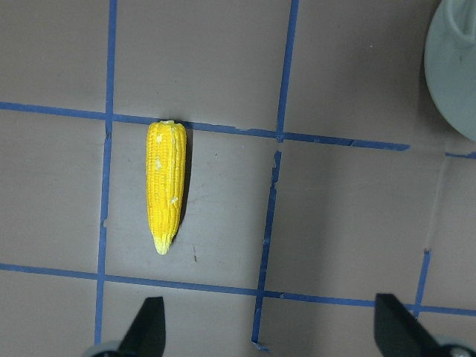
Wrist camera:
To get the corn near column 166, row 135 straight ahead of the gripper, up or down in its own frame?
up
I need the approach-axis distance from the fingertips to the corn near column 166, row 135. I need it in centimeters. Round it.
29
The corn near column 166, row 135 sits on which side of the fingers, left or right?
left
